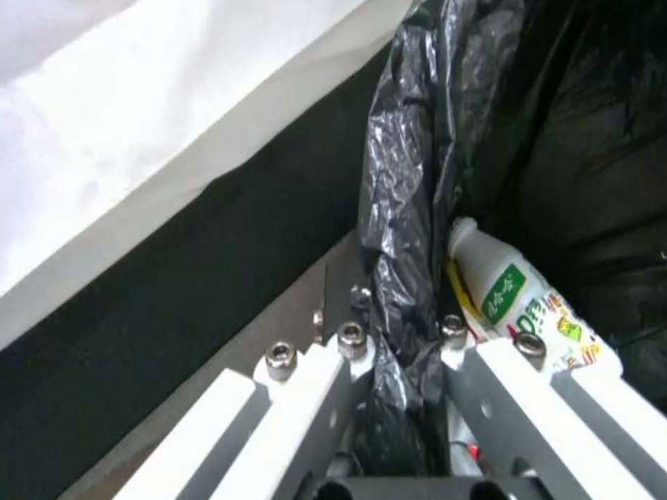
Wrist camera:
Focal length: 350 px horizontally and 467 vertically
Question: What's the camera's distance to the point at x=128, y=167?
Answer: 4.6 inches.

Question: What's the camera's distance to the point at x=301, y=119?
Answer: 8.1 inches.

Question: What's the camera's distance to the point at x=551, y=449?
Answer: 2.4 inches.

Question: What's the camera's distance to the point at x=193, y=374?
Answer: 9.9 inches.

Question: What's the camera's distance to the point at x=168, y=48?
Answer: 4.2 inches.

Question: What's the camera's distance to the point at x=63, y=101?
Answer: 3.7 inches.

